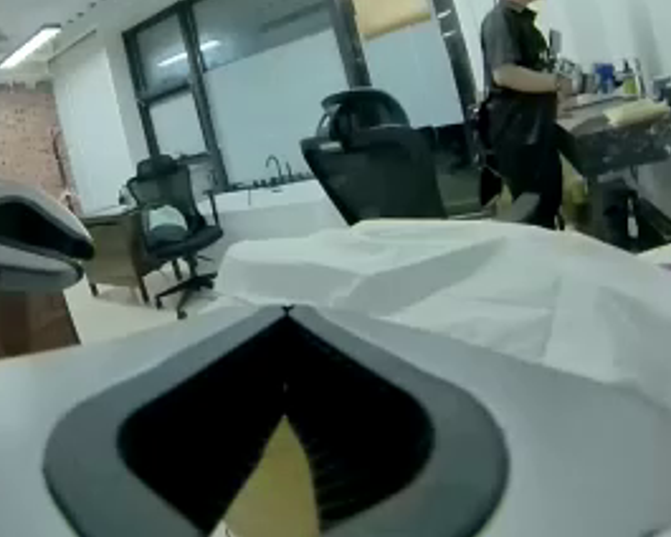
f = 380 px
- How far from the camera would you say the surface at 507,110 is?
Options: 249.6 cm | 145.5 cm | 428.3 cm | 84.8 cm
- 145.5 cm
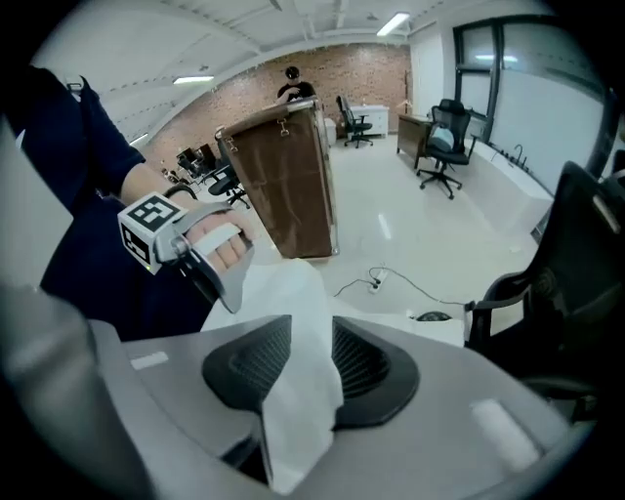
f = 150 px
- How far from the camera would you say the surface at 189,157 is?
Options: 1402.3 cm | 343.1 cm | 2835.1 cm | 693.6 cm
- 343.1 cm
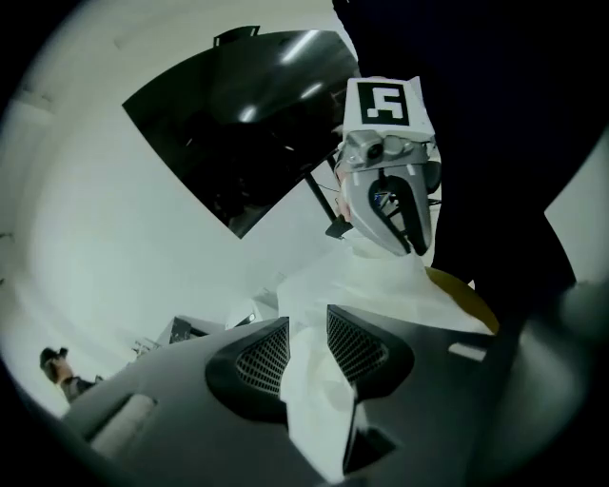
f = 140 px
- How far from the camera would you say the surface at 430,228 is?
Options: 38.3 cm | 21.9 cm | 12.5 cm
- 12.5 cm
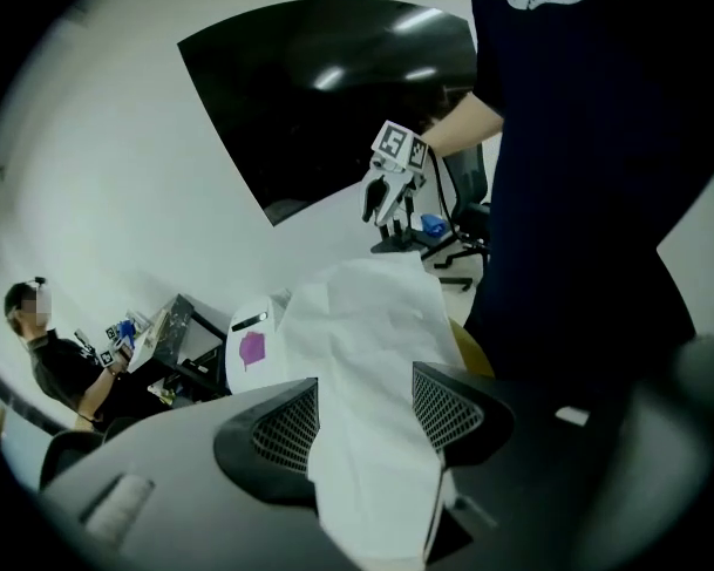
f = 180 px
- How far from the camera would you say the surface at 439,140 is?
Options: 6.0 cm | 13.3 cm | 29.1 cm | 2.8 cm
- 29.1 cm
